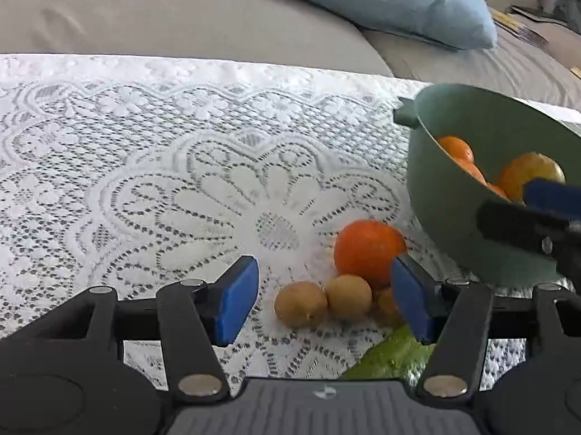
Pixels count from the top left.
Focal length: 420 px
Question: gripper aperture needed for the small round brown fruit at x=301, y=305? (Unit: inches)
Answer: Probably around 1.1 in.

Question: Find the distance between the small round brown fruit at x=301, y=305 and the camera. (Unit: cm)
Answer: Roughly 20.3 cm.

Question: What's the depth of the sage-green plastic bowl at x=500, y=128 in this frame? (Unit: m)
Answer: 0.373 m.

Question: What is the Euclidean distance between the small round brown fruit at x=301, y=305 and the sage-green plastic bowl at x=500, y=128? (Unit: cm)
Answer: Estimated: 26.9 cm.

